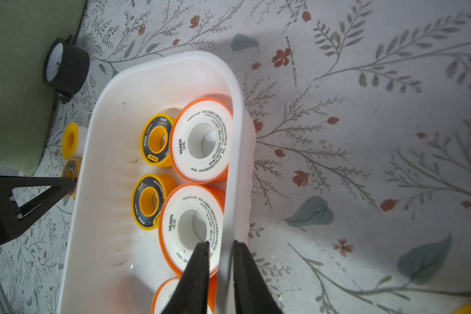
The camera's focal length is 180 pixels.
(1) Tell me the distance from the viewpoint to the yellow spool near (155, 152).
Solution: 18.1 cm or so.
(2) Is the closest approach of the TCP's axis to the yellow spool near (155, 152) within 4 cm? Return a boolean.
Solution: False
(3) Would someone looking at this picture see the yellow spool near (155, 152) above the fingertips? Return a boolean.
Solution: True.
